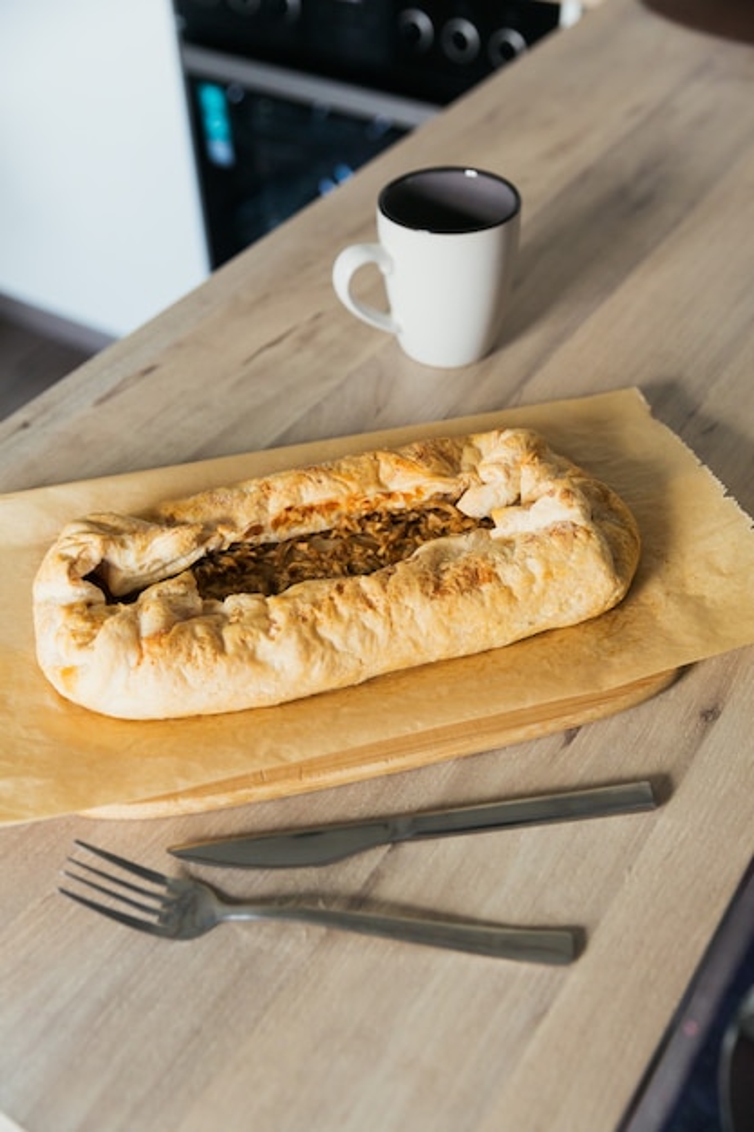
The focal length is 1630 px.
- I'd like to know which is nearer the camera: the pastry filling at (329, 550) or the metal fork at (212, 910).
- The metal fork.
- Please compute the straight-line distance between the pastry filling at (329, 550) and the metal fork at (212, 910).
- 189 millimetres.
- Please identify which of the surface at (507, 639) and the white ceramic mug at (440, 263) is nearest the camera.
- The surface at (507, 639).
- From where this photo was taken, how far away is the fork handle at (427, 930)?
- 664 millimetres.
